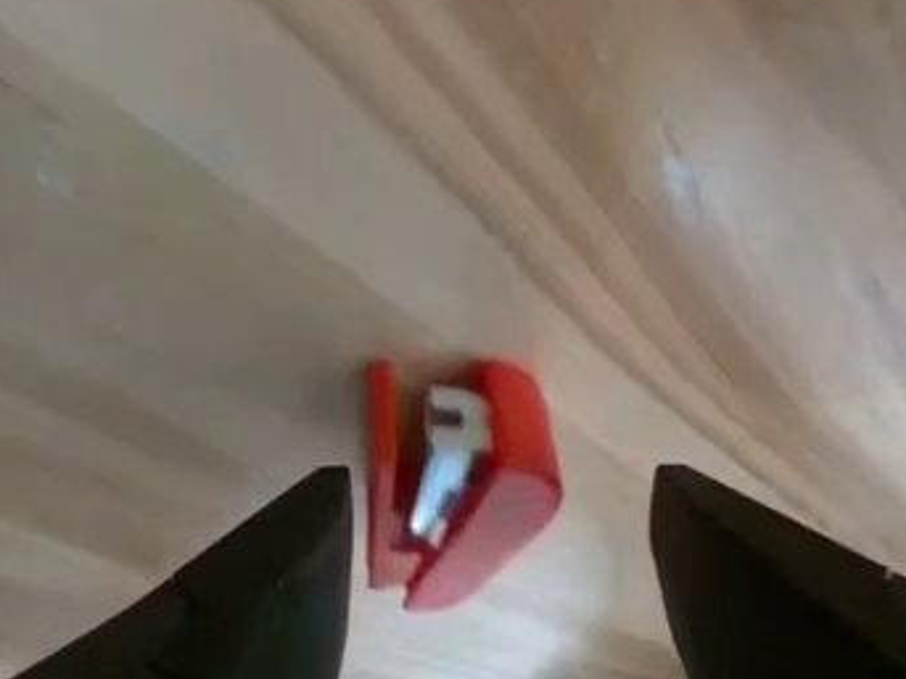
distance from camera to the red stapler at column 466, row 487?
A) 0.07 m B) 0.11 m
B

